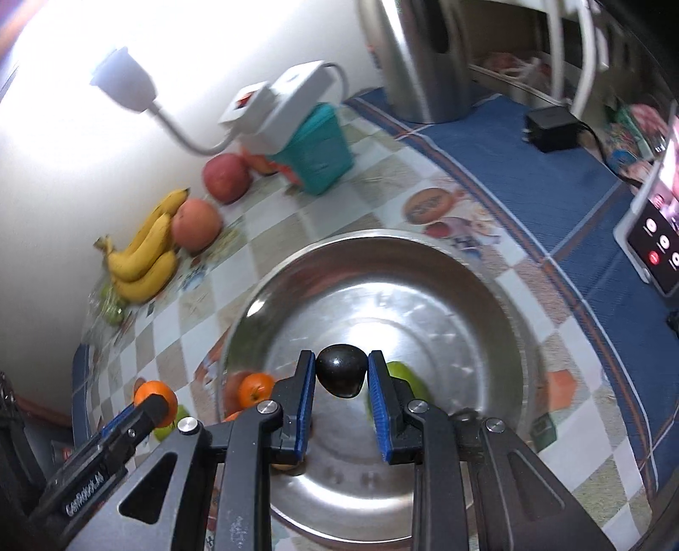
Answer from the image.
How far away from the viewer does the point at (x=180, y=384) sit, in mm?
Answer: around 255 mm
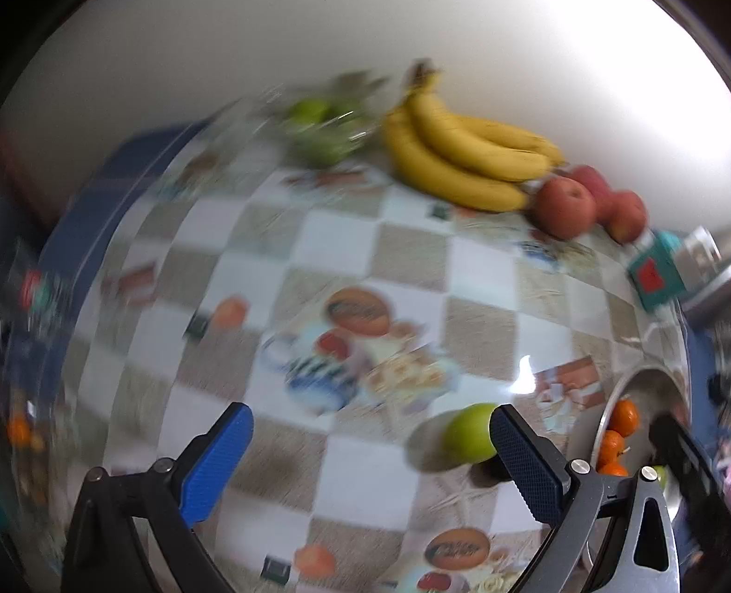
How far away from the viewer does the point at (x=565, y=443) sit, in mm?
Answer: around 175 mm
